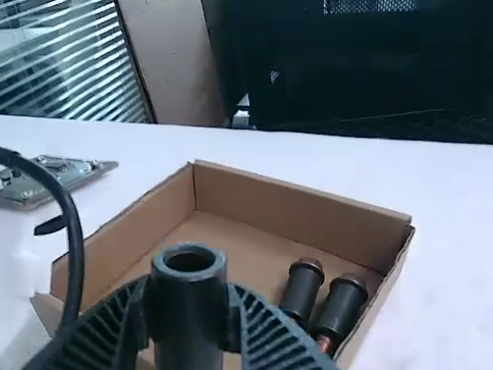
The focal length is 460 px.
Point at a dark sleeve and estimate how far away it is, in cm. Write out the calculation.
Position in the image: (187, 324)
Edges: (148, 327), (231, 308)
Apparent span = √((231 − 148)² + (327 − 308)²) = 85 px
Actual span ≈ 2.3 cm
Distance = focal length × actual span ÷ apparent span = 460 × 2.3 ÷ 85 = 12.4 cm
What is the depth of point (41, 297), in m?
0.26
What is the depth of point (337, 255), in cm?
31.4
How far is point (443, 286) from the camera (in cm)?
28.1
